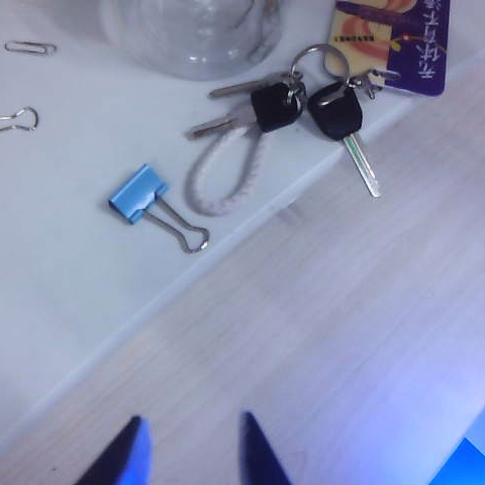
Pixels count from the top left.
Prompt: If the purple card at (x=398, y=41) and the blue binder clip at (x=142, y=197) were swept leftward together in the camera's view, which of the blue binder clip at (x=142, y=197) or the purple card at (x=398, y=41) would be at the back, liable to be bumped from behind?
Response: the purple card

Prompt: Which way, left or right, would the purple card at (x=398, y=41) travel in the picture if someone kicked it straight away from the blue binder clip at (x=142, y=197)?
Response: right

